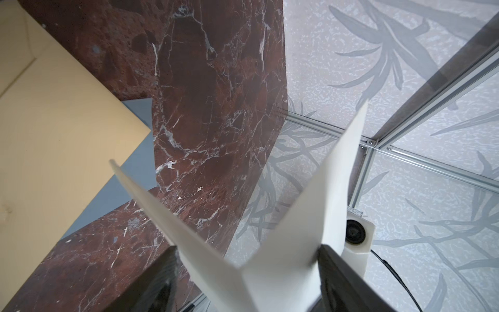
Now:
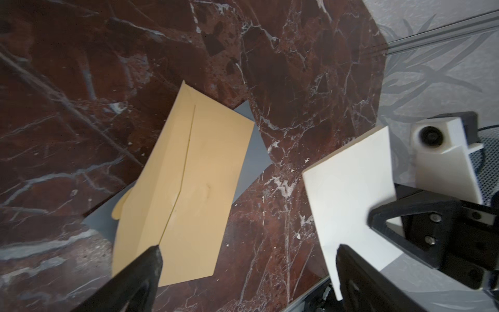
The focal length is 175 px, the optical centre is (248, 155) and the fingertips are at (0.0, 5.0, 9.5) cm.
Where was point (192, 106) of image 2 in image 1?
[29, 58]
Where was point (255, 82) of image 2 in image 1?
[171, 82]
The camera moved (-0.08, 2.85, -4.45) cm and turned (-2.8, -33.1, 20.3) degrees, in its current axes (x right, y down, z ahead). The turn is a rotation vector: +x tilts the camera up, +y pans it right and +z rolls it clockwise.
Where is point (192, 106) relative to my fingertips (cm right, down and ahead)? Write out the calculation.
In image 1: (29, 58)
Lens distortion: small
Corrected for the turn = (29, 58) rotated by (2.8, 33.1, -20.3) degrees = (176, 124)
Shift in y = 124 - 106 = 18 px
Pixels from centre = 124 - 155 = -31 px
Depth = (focal length * move down - pixels from centre * move ahead) / shift = (175 * 2.85 - (-31) * (-4.45)) / 18 = (498.75 - 137.95) / 18 = 360.8 / 18 = 20.0 cm
Right of the camera ~ -6.3 cm
Down from the camera ~ -5.2 cm
Offset = (right, down, depth) - fingertips = (-6.3, -5.2, 20.0) - (0.0, 5.0, 9.5) = (-6.3, -10.2, 10.5) cm
If I closed now, would that point be between the fingertips? no
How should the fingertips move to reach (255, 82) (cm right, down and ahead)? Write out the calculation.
In image 1: (171, 82)
Lens distortion: small, but non-square pixels can throw off triangulation
Estimated depth ~ 26.4 cm
Right of the camera ~ 1.1 cm
Down from the camera ~ -10.3 cm
Offset = (right, down, depth) - fingertips = (1.1, -10.3, 26.4) - (0.0, 5.0, 9.5) = (1.1, -15.3, 16.9) cm
If I closed now, would that point be between the fingertips? no
